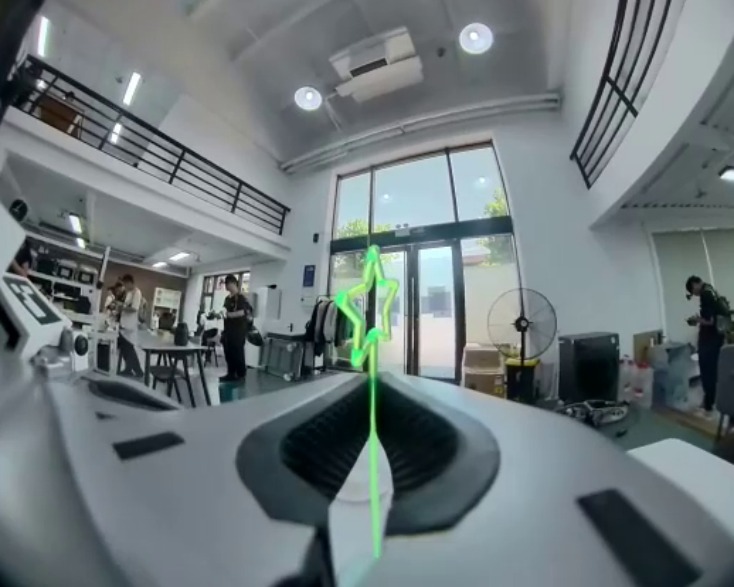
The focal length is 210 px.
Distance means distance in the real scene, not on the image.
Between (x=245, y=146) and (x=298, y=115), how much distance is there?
1.531 metres

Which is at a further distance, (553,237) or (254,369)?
(254,369)

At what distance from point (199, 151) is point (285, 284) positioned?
11.391 ft

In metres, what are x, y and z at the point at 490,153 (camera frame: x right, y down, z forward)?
(2.601, -2.843, 3.493)

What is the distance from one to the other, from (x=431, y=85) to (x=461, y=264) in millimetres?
4095

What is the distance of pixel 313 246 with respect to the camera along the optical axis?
15.334ft

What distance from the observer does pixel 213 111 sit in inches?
128.58

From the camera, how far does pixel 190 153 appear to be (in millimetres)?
2848

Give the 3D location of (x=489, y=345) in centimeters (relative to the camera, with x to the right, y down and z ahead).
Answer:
(193.8, 86.2, 313.3)

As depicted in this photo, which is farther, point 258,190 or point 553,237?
point 258,190

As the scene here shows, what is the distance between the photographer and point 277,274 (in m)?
5.062

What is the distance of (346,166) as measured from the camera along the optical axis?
4.636 meters

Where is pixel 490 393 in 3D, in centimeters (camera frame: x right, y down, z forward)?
(153.1, 128.7, 237.9)

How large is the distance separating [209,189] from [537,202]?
20.329 ft

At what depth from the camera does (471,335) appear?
133.00 inches

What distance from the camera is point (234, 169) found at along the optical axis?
12.625 feet

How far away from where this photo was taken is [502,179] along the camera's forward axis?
3.291 metres

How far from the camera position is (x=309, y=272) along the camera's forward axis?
4615 millimetres

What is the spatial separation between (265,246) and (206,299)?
15.103ft

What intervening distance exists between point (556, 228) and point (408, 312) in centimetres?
292.9
